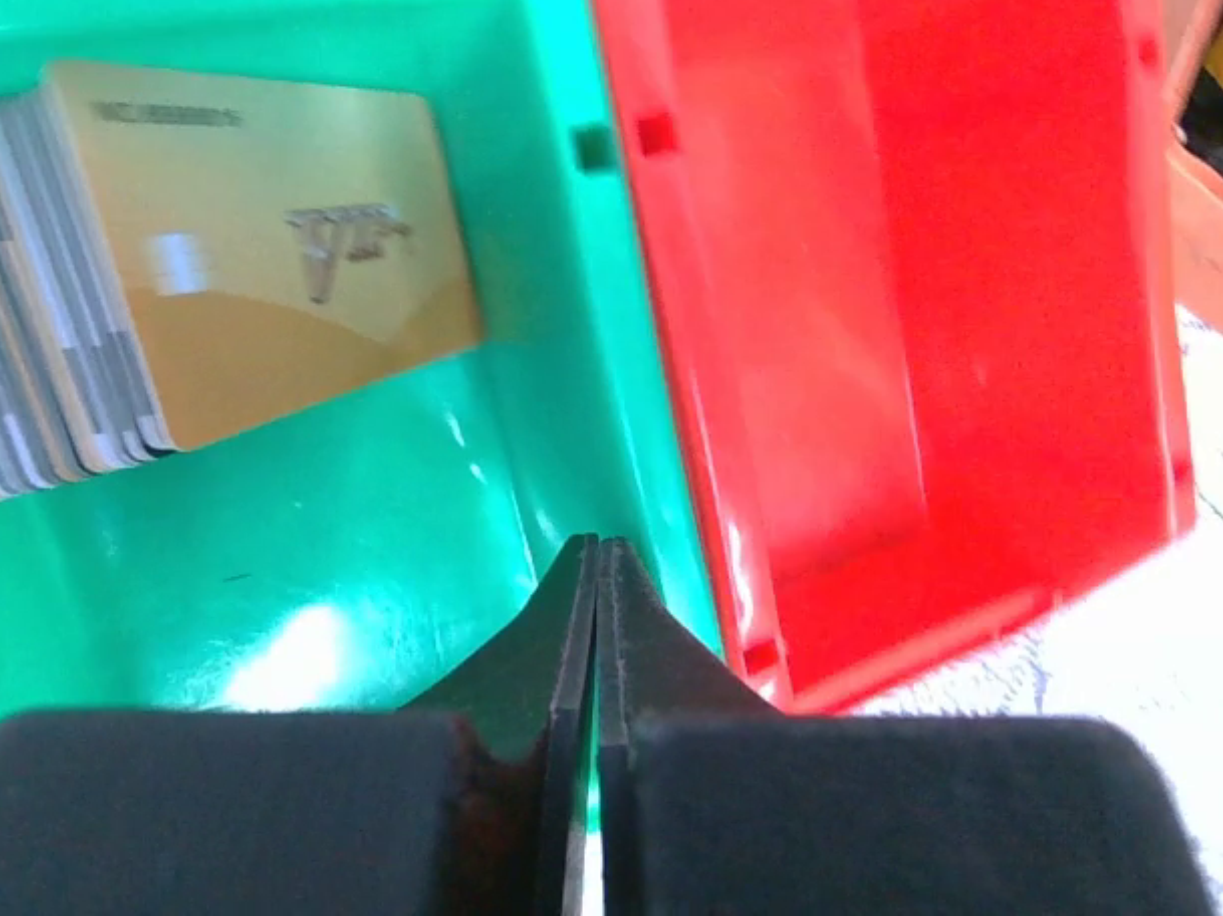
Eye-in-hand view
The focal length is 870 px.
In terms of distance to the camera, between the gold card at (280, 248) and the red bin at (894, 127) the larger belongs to the red bin.
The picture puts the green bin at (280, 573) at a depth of 19.5 centimetres.
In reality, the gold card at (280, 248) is 5.4 centimetres wide.
